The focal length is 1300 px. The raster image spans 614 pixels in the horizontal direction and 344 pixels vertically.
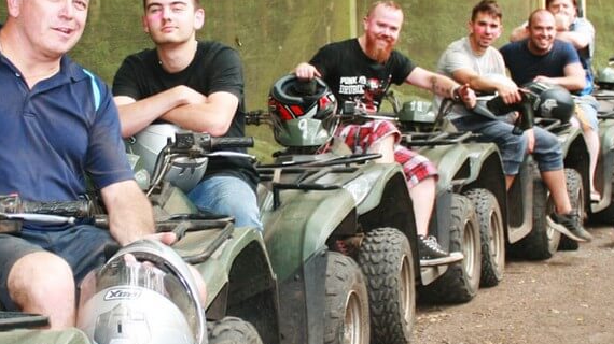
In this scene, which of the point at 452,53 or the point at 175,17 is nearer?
the point at 175,17

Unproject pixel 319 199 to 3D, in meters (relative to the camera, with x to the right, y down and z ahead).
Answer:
(0.05, 0.12, 5.61)

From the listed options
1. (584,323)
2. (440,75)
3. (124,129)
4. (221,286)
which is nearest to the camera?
(221,286)

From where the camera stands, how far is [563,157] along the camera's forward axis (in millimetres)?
9679

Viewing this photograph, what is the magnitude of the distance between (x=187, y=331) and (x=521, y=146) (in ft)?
19.4

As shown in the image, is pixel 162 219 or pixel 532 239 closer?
pixel 162 219

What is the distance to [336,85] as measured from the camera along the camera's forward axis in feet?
25.6

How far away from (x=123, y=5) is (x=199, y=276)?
515 centimetres

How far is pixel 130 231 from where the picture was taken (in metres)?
4.06

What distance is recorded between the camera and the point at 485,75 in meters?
8.87

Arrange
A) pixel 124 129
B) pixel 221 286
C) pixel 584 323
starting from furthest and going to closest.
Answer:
pixel 584 323, pixel 124 129, pixel 221 286

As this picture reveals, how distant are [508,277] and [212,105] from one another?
12.7 feet

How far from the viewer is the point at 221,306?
3.99 m

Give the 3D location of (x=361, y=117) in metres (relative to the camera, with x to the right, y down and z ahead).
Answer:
(0.30, -0.30, 7.07)

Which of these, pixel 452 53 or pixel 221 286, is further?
pixel 452 53

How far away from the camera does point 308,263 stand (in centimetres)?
530

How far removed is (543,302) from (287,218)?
272cm

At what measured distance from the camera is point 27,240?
383cm

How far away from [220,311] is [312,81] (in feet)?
9.63

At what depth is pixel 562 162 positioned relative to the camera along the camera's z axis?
9.37 m

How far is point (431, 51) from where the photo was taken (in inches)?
503

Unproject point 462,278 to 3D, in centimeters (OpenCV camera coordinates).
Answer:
(91, 63, 767)

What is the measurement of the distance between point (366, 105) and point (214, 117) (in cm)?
246
